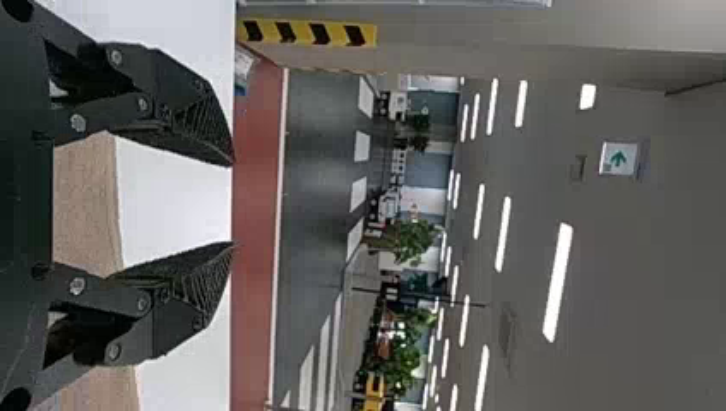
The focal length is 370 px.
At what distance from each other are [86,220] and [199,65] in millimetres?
235

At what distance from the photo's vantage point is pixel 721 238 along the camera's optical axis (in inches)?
76.87

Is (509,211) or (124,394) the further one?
(509,211)

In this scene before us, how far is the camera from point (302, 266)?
3967 mm

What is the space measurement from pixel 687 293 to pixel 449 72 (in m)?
1.963

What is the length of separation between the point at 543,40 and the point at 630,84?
1006mm

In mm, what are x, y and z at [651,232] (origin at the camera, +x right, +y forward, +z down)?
(1965, 2502, 191)

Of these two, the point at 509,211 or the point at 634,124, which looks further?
the point at 509,211

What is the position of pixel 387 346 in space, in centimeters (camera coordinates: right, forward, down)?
(72.4, 1088.3, 420.1)

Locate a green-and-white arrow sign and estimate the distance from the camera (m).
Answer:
(618, 160), 2.675 m

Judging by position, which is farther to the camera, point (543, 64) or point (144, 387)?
point (543, 64)

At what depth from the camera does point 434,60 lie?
86.80 inches

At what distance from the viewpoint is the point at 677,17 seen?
5.590 ft

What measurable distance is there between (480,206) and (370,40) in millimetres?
6931

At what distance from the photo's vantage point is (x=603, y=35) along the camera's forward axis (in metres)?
1.755

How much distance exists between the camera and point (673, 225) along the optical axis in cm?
230.4

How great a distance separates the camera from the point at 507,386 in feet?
17.053

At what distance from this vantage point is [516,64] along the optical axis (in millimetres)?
2158
